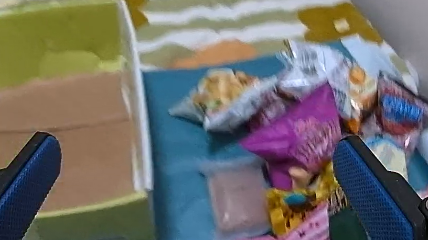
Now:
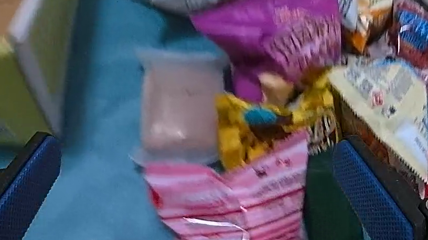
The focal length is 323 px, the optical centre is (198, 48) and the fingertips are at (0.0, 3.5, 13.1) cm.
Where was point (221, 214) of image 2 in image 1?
out of view
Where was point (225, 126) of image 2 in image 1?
[273, 208]
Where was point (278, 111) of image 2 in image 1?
[305, 193]
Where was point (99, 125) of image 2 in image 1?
[180, 219]
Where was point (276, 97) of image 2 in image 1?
[302, 182]
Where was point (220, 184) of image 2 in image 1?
out of view
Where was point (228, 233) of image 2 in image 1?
out of view
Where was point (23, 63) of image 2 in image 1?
[149, 199]
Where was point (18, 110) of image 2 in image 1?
[137, 226]
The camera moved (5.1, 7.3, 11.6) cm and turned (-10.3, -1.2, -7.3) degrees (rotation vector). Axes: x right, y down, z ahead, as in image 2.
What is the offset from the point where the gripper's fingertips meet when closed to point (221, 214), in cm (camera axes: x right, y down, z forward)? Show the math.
Match in image 1: out of view, so can't triangulate
Depth by eye ≈ 18.8 cm
Right of the camera ≈ 1.5 cm
Down from the camera ≈ 10.8 cm
From the fingertips = (right, down, depth) - fingertips = (1.5, 10.8, 18.8) - (0.0, 3.5, 13.1) = (1.5, 7.3, 5.7) cm
Between the fingers? no
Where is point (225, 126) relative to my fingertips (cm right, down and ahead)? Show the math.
Match in image 1: (273, 208)
Lens distortion: too large to triangulate
Depth by eye ≈ 24.7 cm
Right of the camera = (x - centre x) × depth / focal length = (225 - 198) × 24.7 / 323 = 2.1 cm
Down from the camera = (y - centre y) × depth / focal length = (126 - 48) × 24.7 / 323 = 6.0 cm
From the fingertips = (right, down, depth) - fingertips = (2.1, 6.0, 24.7) - (0.0, 3.5, 13.1) = (2.1, 2.5, 11.6) cm
Between the fingers? no
